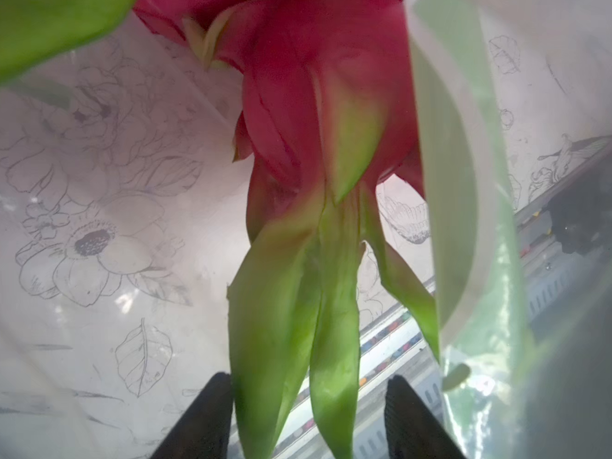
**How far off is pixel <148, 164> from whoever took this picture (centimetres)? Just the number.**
22.3

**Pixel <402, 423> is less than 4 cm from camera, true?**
no

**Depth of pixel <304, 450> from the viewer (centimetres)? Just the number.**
30.7

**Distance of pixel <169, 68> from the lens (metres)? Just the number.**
0.217

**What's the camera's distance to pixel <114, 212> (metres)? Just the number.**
0.222

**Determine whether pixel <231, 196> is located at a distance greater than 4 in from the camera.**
yes

